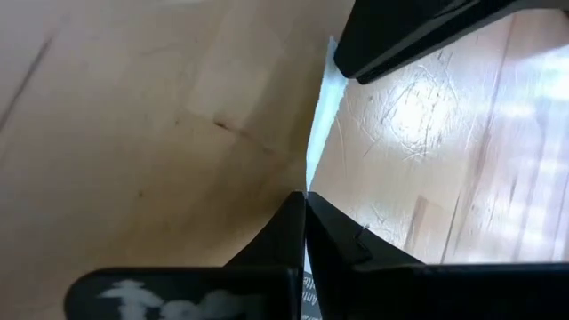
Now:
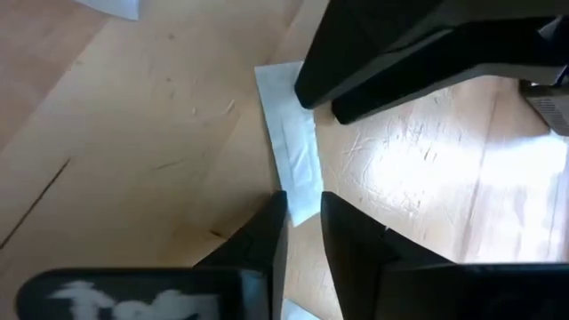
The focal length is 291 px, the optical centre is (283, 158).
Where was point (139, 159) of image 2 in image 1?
[126, 43]
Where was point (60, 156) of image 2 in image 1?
[39, 34]
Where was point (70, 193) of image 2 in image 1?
[59, 76]
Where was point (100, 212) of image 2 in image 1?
[94, 97]
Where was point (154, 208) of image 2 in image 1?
[150, 96]
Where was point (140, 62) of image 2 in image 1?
out of view
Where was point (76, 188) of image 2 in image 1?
[64, 71]
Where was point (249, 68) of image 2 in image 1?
out of view
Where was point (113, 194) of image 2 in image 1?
[104, 79]
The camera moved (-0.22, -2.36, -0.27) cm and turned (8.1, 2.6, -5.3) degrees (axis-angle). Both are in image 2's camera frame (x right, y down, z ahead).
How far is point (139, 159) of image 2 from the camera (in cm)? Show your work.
In image 1: (126, 43)
Lens distortion: small
Corrected for the turn = (126, 43) rotated by (-8.1, -2.6, 5.3) degrees = (126, 72)
Shift in y = 72 - 159 = -87 px
Pixels from centre = 72 - 158 = -86 px
Depth = (focal length × move down - pixels from centre × move ahead) / shift = (291 × (-2.36) - (-86) × (-0.27)) / (-87) = (-686.76 - 23.22) / (-87) = -709.98 / (-87) = 8.2 cm
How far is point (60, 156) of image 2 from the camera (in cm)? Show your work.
In image 1: (39, 34)
Lens distortion: small
Corrected for the turn = (39, 34) rotated by (-8.1, -2.6, 5.3) degrees = (41, 55)
Shift in y = 55 - 156 = -101 px
Pixels from centre = 55 - 158 = -103 px
Depth = (focal length × move down - pixels from centre × move ahead) / shift = (291 × (-2.36) - (-103) × (-0.27)) / (-101) = (-686.76 - 27.81) / (-101) = -714.57 / (-101) = 7.1 cm
